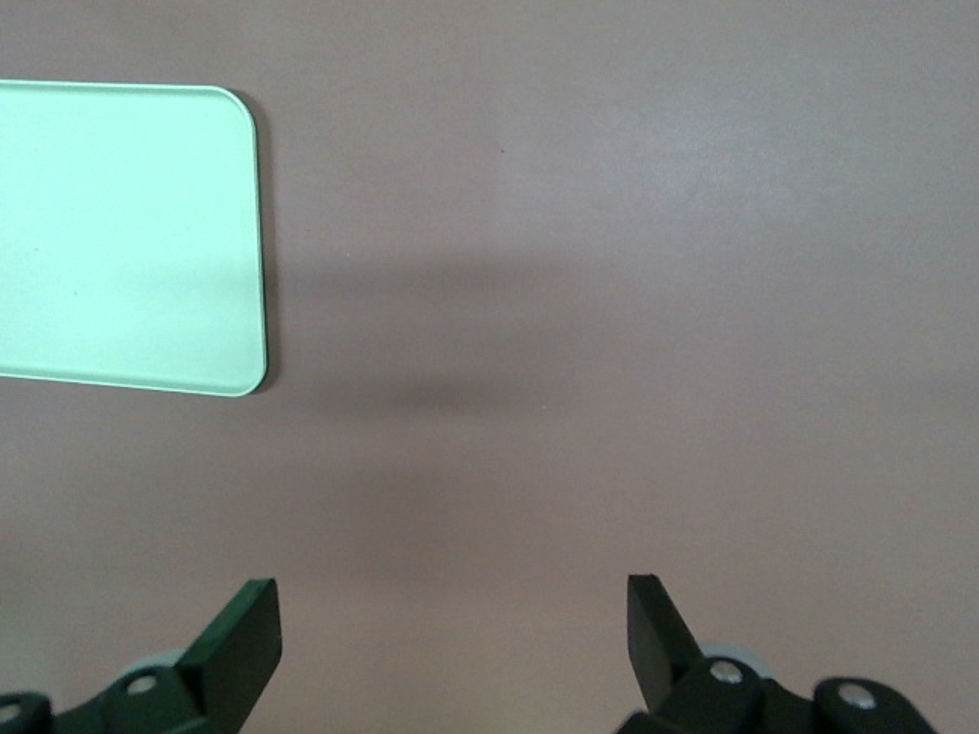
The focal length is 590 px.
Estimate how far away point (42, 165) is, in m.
0.52
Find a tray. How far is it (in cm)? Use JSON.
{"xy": [130, 240], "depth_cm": 53.0}
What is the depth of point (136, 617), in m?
0.65
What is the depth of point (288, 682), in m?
0.64
